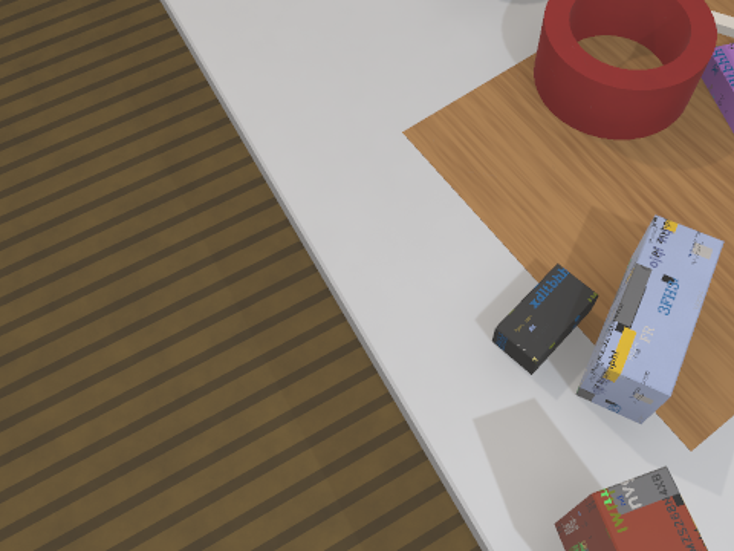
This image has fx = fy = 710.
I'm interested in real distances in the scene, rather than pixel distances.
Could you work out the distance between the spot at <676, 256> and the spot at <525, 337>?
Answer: About 89 millimeters
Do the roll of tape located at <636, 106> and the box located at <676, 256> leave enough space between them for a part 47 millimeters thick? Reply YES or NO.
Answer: YES
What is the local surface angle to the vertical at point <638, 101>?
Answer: About 0 deg
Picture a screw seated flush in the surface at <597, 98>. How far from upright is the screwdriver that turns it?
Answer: About 90 deg
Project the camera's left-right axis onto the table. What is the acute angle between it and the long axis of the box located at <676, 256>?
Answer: About 62 deg
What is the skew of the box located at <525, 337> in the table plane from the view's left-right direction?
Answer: About 45 deg
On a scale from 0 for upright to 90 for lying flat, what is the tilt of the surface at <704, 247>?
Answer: About 90 deg
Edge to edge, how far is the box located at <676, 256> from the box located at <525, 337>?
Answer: About 9 millimeters
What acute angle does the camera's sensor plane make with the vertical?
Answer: About 63 deg
